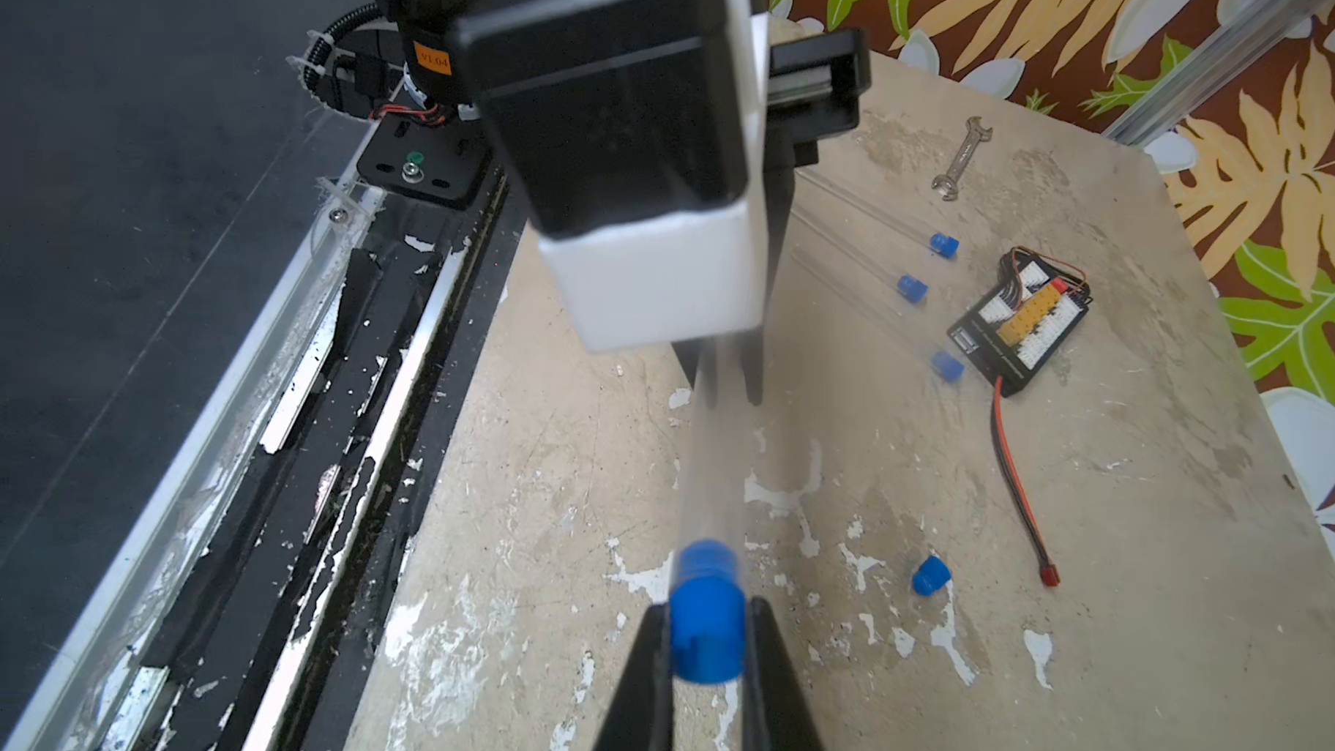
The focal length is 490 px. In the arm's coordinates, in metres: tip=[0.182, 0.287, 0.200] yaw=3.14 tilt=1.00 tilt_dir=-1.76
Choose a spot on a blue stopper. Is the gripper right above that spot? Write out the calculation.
Blue stopper: at (707, 635)
Going straight down, the gripper lands at: (702, 633)
Gap right in the image ≈ -0.002 m
Gap up in the image ≈ 0.000 m
Image right, in the arm's axes = (cos(yaw), sin(yaw)) = (cos(3.14), sin(3.14)) = (-1.000, 0.002)
Image up, in the arm's axes = (-sin(yaw), cos(yaw)) = (-0.002, -1.000)
Move = gap right × image right + gap up × image up = -0.002 × (-1.000, 0.002) + 0.000 × (-0.002, -1.000) = (0.002, 0.000) m
Target = tip + move = (0.182, 0.287) + (0.002, 0.000) = (0.184, 0.287) m
Length of the move = √(0.002² + 0.000²) = 0.002 m
Lined up (within 0.02 m)? 0.002 < 0.02, so yes
